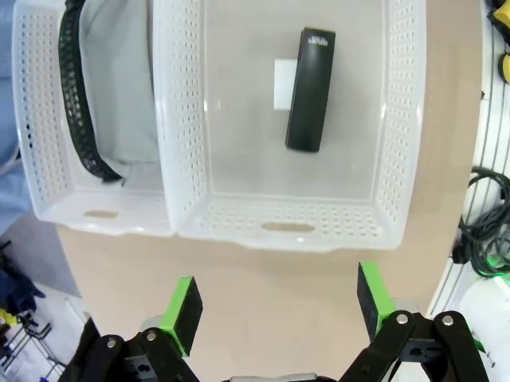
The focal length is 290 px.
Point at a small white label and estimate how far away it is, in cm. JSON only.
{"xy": [284, 83], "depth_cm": 27.3}
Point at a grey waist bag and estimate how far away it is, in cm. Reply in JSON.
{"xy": [119, 80], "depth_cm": 26.0}
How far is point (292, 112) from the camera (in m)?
0.232
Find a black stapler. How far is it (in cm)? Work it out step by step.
Position in the image: (310, 90)
Endpoints: (293, 87), (328, 93)
Span in pixels = sqrt((328 - 293)^2 + (93 - 87)^2) = 36 px
Real span ≈ 2.9 cm
Distance = focal length * real span / span in pixels = 290 * 2.9 / 36 = 23.4 cm
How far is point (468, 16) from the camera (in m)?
0.207
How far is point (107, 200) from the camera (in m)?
0.332
